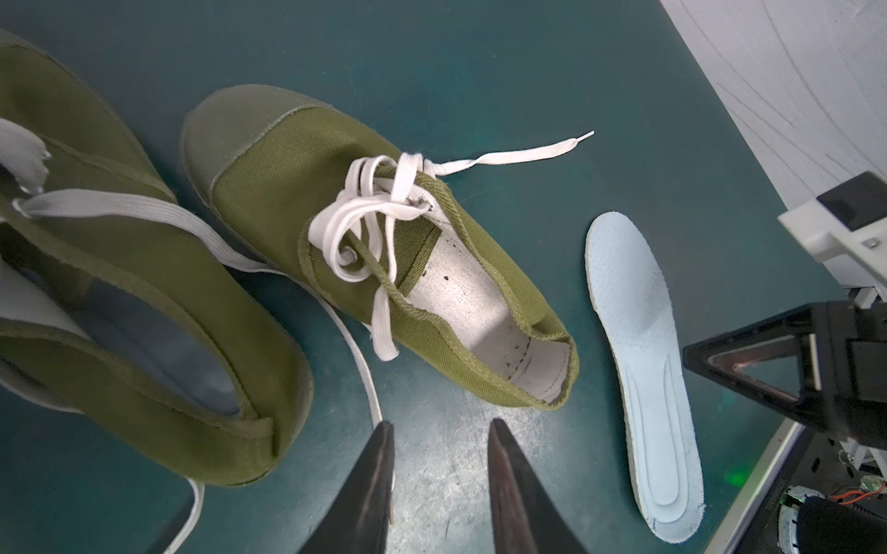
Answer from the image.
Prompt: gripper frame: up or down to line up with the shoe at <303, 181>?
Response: The gripper should go up.

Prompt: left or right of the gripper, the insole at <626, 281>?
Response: Hmm, right.

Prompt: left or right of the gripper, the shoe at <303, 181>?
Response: Hmm, left.

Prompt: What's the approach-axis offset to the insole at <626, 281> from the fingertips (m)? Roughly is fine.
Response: The insole at <626, 281> is 0.17 meters ahead.

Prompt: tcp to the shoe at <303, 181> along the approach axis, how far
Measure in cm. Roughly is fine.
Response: 11 centimeters from the fingertips.

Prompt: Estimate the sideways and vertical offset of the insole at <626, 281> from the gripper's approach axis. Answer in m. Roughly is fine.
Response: You'd move 0.16 meters right and 0.04 meters down.

